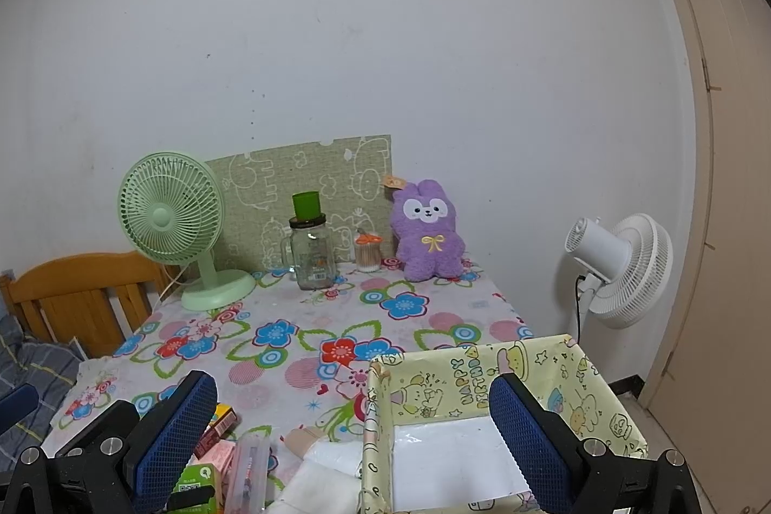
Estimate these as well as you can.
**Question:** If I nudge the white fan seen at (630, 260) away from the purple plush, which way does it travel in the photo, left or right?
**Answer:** right

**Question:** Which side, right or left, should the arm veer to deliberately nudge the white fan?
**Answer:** right

